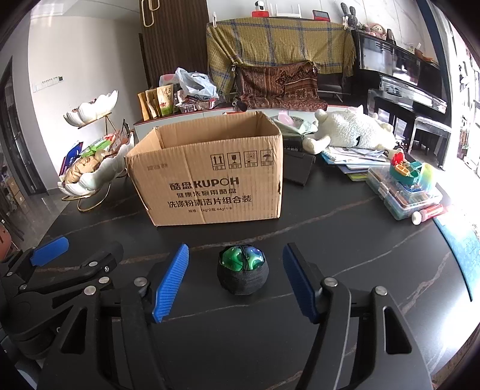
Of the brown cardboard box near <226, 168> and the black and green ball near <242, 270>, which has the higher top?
brown cardboard box
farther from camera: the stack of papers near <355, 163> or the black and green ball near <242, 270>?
stack of papers
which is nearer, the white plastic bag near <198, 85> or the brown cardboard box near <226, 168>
brown cardboard box
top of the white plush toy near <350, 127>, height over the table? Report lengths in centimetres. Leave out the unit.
13.1
